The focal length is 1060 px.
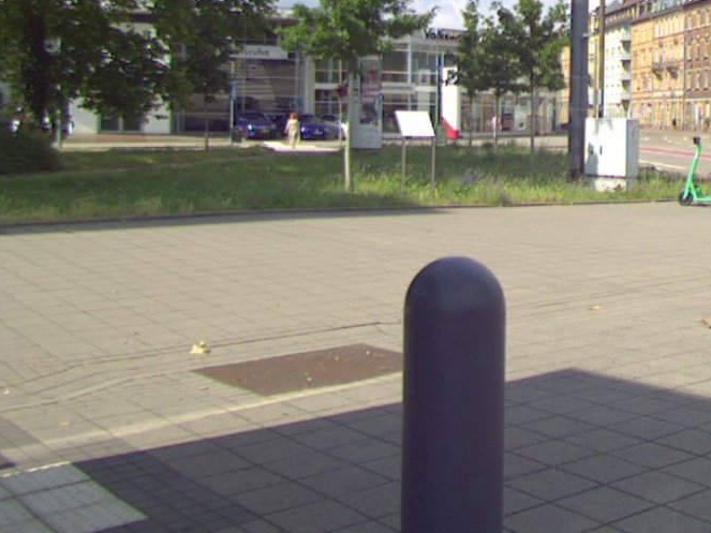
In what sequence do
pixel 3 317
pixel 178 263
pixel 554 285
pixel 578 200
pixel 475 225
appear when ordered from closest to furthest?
pixel 3 317 → pixel 554 285 → pixel 178 263 → pixel 475 225 → pixel 578 200

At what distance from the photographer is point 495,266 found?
1050 centimetres

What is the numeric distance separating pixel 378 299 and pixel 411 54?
211 feet

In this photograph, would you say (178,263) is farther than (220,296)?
Yes

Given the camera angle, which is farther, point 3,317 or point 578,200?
point 578,200

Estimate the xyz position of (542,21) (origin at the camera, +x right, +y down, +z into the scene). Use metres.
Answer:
(5.11, -6.50, 28.59)

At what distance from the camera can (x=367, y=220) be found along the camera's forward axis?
13.8 meters

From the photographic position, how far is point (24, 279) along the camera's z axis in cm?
947

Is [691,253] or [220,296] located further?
[691,253]

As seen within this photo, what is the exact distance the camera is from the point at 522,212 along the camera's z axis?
15364mm

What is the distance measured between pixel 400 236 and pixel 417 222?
130 cm

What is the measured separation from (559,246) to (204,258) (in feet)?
12.9

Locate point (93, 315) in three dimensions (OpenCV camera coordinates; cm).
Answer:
(-186, 31, 822)

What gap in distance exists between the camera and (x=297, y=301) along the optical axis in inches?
342

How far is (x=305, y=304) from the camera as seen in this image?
8.58m

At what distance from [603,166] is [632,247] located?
28.8 ft

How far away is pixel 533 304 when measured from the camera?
28.7 ft

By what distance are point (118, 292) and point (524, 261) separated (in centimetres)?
401

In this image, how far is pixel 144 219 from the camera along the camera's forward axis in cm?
1348

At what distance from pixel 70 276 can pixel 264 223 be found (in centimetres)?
398

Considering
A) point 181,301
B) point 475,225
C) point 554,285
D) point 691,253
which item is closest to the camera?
point 181,301

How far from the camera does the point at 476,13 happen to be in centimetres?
4674

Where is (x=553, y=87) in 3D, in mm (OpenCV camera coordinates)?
(5432, -4706, 28614)
